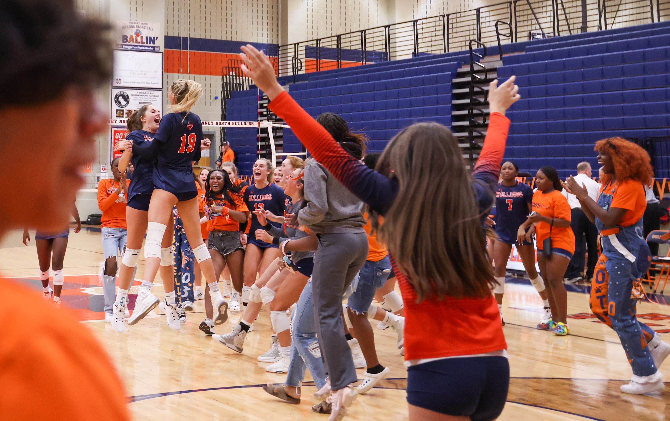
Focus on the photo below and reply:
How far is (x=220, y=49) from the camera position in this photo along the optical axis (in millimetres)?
20219

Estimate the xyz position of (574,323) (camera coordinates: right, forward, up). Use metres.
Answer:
(2.73, 6.70, -1.28)

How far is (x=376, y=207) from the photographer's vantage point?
199cm

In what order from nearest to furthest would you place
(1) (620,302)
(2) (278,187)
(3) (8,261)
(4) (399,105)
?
1. (1) (620,302)
2. (2) (278,187)
3. (3) (8,261)
4. (4) (399,105)

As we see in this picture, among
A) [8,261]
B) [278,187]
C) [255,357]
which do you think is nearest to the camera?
[255,357]

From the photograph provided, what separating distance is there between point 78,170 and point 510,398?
409 centimetres

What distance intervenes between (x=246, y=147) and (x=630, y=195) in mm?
14946

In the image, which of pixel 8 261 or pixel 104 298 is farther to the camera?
pixel 8 261

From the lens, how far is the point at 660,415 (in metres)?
3.79

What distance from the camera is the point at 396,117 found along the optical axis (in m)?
14.4

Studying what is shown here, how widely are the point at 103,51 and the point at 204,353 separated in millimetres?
5101

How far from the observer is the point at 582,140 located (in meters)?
11.4

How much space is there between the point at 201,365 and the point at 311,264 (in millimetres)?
1520

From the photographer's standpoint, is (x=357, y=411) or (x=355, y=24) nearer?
(x=357, y=411)

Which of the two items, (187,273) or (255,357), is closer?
(255,357)

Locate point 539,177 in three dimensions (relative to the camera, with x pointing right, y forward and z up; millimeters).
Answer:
(2197, 6348, 359)

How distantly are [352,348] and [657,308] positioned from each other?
440cm

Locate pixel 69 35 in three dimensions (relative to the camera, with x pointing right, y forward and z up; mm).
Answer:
(-225, 500, 148)

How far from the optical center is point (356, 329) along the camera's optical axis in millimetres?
4203

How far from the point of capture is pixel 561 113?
11758mm

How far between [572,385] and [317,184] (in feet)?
8.50

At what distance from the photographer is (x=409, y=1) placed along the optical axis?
21906mm

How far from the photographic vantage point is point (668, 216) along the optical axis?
30.7ft
